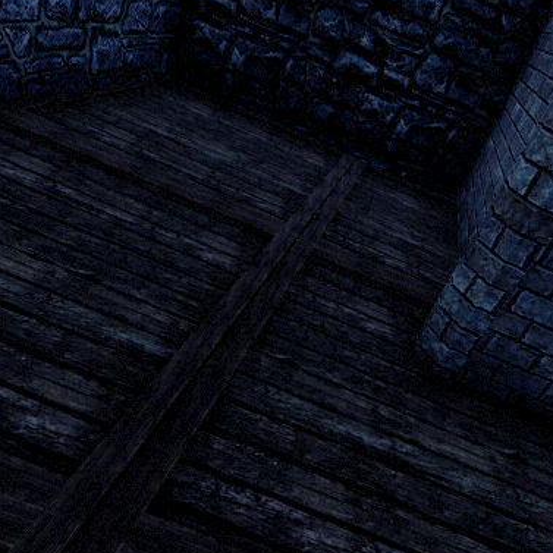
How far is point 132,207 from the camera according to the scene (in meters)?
4.09

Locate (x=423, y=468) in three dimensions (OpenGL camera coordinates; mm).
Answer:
(856, -1124, -2546)

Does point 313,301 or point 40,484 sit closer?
point 40,484

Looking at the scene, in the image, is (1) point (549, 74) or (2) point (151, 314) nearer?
(2) point (151, 314)

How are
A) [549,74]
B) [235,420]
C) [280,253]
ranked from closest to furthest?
[235,420] → [280,253] → [549,74]

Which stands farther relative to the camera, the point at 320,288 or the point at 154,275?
the point at 320,288

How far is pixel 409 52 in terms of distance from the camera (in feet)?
21.5

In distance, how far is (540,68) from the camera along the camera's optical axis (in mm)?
5035

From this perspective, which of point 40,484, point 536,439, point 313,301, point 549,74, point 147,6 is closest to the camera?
point 40,484

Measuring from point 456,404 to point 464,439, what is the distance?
1.03ft

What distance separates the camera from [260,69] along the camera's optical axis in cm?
731

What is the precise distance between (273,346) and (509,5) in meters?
5.86

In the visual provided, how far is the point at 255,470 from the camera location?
2.32 metres

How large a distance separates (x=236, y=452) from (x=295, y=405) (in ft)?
1.60

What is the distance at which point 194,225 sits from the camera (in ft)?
13.5

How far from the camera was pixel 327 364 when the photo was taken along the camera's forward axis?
122 inches

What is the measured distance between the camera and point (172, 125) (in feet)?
19.3

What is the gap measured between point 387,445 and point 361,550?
69 centimetres

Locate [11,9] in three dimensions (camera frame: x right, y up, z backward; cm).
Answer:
(-226, 231, -478)

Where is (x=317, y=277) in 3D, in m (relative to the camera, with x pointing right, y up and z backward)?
(0.37, -0.03, -4.00)

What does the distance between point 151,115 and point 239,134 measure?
1.04m

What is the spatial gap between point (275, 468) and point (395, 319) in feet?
6.06

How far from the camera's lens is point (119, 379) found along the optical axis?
8.49ft
